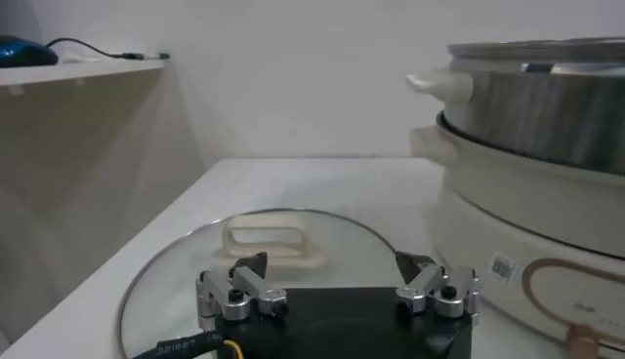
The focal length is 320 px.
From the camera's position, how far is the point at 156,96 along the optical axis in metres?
0.66

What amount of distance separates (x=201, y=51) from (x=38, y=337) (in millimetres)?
522

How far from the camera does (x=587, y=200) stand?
200 mm

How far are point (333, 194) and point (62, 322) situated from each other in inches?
14.26

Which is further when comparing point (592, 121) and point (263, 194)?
point (263, 194)

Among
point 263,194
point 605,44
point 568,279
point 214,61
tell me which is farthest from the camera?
point 214,61

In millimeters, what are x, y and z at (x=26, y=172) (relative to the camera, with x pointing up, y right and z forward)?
(24, -684, 751)

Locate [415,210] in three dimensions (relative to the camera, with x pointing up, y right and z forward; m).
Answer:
(-0.040, 0.143, 0.459)

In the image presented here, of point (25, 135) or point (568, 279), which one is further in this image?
point (25, 135)

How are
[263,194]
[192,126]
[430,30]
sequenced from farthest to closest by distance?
1. [192,126]
2. [430,30]
3. [263,194]

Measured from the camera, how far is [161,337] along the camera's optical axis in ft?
0.88

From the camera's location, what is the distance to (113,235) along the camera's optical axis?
805 millimetres

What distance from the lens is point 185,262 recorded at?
1.182 ft

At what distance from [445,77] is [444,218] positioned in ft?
0.46

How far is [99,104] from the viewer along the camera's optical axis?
2.219ft

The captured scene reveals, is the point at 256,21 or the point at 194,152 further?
the point at 194,152

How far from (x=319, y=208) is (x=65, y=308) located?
311 mm

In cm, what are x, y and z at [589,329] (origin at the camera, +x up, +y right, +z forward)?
(-10.1, 18.8, 21.9)

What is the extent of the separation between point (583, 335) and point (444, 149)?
166 mm

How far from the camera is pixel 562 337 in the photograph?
0.23 m

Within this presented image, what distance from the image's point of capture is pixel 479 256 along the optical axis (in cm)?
27.6

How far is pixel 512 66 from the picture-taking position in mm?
216

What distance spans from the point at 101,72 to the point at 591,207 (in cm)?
59.7
